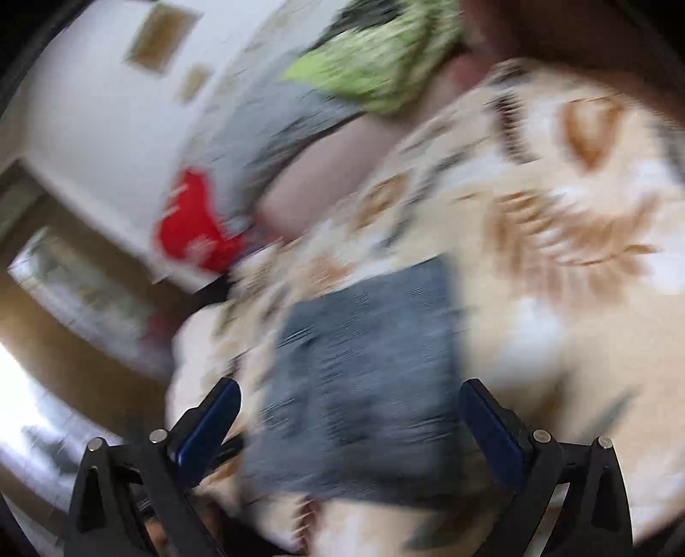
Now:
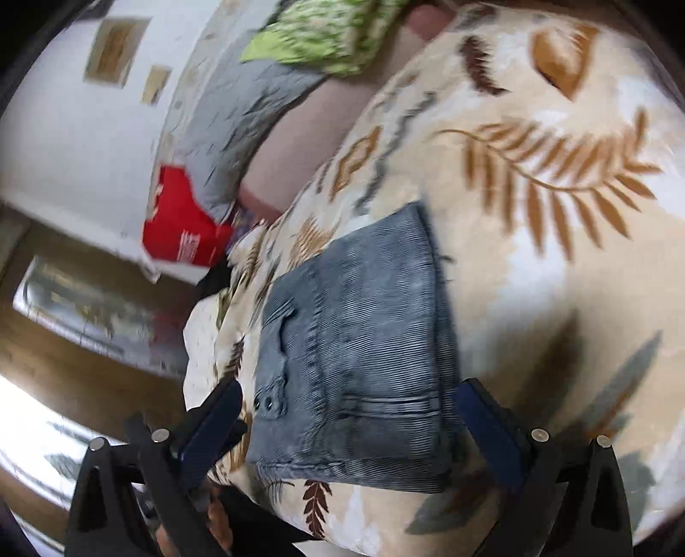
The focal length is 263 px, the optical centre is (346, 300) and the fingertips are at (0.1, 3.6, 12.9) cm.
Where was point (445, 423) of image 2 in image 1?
[448, 450]
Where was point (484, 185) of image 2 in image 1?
[499, 250]
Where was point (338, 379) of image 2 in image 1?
[352, 407]
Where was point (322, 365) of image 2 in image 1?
[338, 393]
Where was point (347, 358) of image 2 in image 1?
[363, 389]
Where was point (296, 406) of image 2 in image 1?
[307, 427]
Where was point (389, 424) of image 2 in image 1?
[398, 448]
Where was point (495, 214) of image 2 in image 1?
[506, 278]
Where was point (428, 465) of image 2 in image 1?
[431, 486]
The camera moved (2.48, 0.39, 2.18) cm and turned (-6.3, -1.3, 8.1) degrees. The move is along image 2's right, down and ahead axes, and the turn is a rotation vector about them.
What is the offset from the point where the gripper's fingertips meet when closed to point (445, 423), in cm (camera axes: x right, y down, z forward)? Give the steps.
Same point in image 1: (448, 450)
Lens distortion: too large to triangulate
Depth by eye ≈ 12.0 cm
Right of the camera ≈ 5.2 cm
Down from the camera ≈ 6.4 cm
Offset = (right, down, depth) - fingertips = (5.2, 6.4, 12.0) - (0.1, 3.6, 12.9) = (5.1, 2.8, -0.9) cm
Is that point where the fingertips would close? no
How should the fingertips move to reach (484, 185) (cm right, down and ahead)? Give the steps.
Same point in image 1: (499, 250)
Lens distortion: too large to triangulate
Depth by eye ≈ 14.8 cm
Right of the camera ≈ 9.4 cm
Down from the camera ≈ -7.7 cm
Offset = (right, down, depth) - fingertips = (9.4, -7.7, 14.8) - (0.1, 3.6, 12.9) = (9.3, -11.3, 1.9) cm
Is that point where the fingertips would close? no
